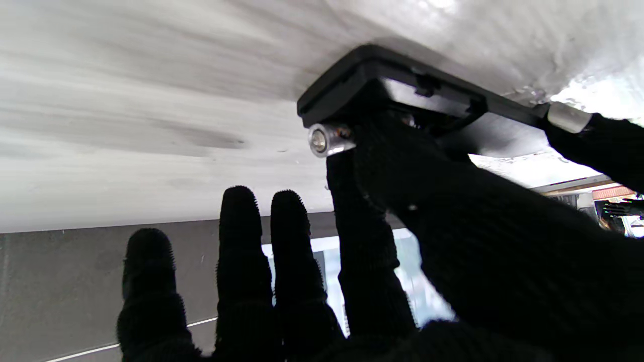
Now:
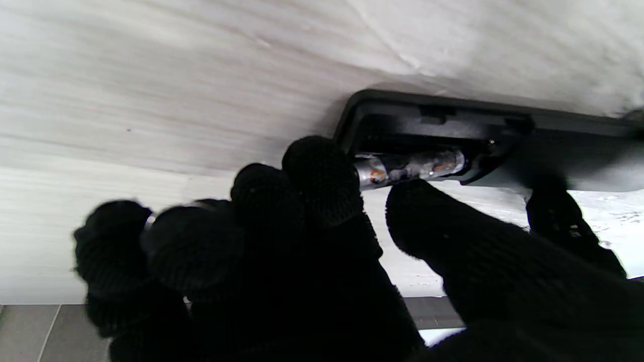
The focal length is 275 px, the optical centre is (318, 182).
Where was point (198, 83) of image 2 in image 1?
[59, 16]
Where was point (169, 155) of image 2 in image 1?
[35, 98]
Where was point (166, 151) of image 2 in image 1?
[28, 92]
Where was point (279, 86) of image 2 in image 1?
[185, 32]
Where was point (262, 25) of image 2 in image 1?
out of view
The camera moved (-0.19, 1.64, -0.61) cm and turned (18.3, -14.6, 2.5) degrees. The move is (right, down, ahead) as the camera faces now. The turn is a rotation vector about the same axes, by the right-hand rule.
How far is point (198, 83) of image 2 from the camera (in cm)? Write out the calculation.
In image 1: (59, 16)
Lens distortion: too large to triangulate
Estimated depth ≈ 7.3 cm
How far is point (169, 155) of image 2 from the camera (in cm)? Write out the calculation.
In image 1: (35, 98)
Lens distortion: too large to triangulate
Estimated depth ≈ 9.7 cm
